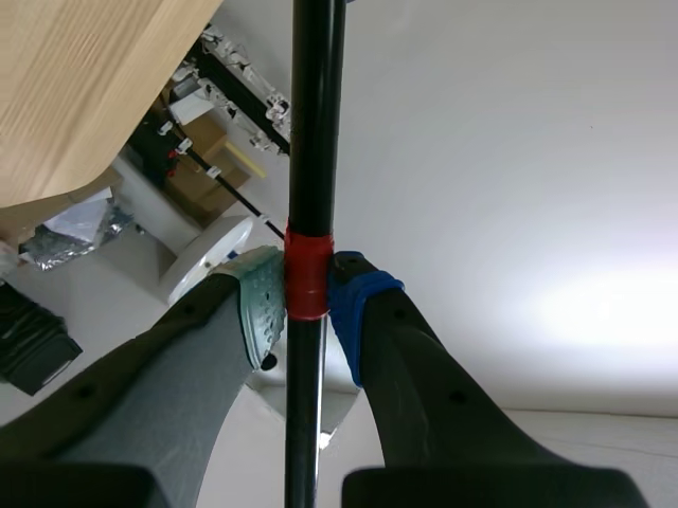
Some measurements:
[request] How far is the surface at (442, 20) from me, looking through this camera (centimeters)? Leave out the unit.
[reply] 116.0
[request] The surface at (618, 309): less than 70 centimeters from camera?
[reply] No
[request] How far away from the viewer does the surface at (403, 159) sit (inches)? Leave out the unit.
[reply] 63.3
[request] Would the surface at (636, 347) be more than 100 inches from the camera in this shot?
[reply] No
